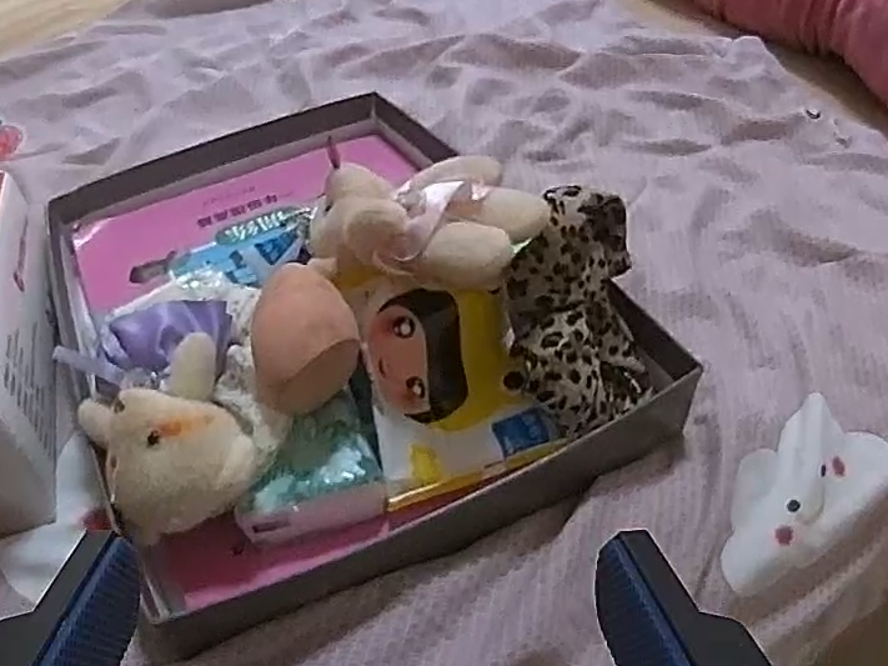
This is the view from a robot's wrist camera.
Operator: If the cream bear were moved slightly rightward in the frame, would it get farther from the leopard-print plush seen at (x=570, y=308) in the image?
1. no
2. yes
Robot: 1.
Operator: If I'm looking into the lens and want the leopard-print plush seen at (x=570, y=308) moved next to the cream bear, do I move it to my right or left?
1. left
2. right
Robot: 2.
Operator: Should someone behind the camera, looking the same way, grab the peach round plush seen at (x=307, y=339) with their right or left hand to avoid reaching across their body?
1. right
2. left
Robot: 2.
